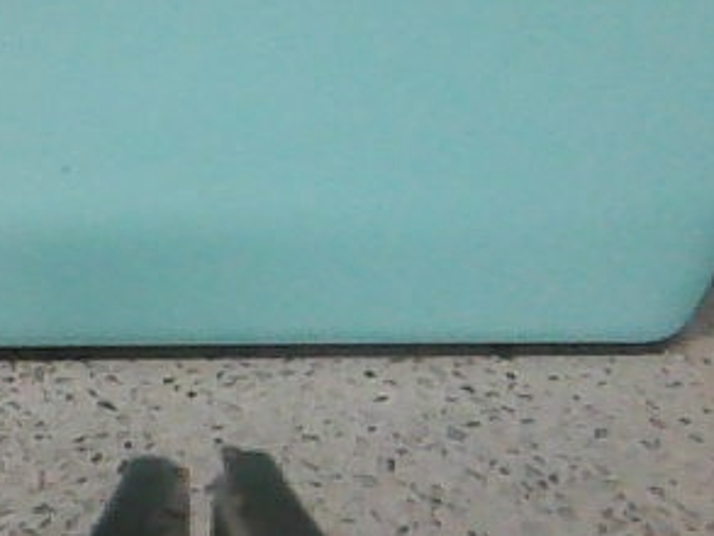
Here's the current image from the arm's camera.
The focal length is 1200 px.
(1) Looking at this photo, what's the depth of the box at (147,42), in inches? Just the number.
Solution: 6.3
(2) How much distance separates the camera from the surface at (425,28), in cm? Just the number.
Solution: 17.0
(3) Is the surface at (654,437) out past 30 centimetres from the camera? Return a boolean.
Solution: false
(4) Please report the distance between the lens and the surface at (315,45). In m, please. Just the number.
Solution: 0.167
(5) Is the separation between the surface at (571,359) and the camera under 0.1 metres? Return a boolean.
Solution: false
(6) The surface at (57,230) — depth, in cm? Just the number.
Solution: 18.0
